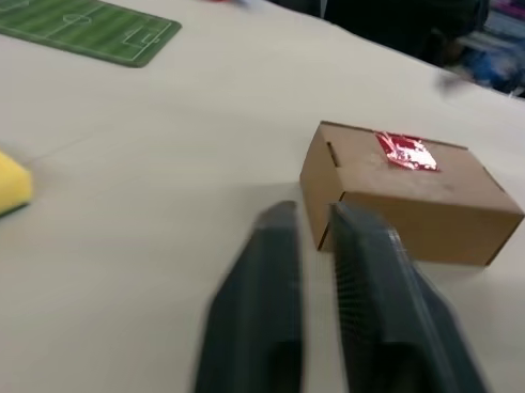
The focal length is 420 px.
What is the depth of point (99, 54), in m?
0.421
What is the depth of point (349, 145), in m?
0.298
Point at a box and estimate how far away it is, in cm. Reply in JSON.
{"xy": [413, 198], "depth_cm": 26.6}
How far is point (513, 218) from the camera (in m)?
0.286
